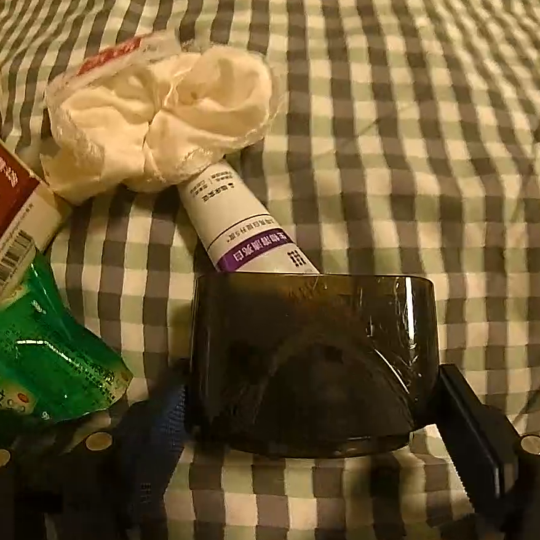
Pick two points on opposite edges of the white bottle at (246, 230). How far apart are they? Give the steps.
Actual size: about 2.5 cm
Opposite edges: (211, 259), (268, 213)
Size in pixels = sqrt((268 - 211)^2 + (259 - 213)^2) = 73 px
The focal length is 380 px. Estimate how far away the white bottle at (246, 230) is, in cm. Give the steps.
Depth = focal length * actual size / size in pixels = 380 * 2.5 / 73 = 13.0 cm
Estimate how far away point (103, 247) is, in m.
0.129
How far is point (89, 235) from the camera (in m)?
0.130
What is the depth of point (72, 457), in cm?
6.1
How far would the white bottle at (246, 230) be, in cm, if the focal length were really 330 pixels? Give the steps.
Depth = focal length * actual size / size in pixels = 330 * 2.5 / 73 = 11.3 cm
